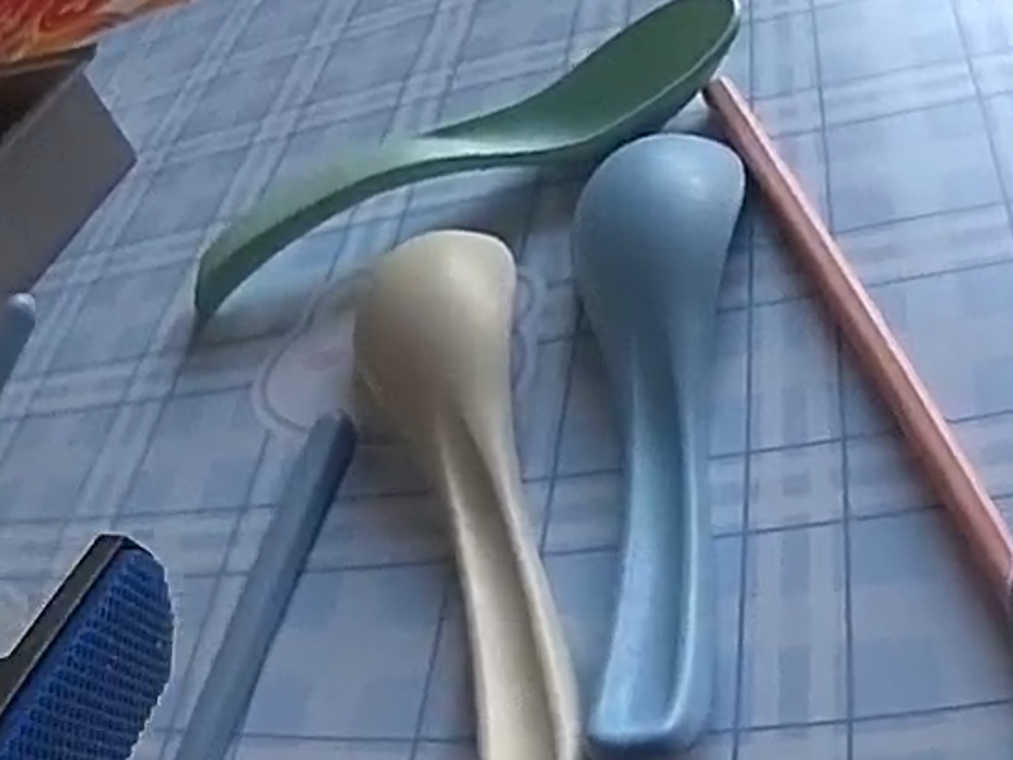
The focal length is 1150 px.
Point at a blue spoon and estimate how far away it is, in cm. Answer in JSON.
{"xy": [654, 210], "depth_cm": 21.4}
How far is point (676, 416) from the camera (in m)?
0.188
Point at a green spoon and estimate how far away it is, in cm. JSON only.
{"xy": [654, 67], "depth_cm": 25.4}
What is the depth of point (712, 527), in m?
0.177
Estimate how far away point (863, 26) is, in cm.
26.7
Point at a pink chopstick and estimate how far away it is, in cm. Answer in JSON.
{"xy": [860, 327], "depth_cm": 19.1}
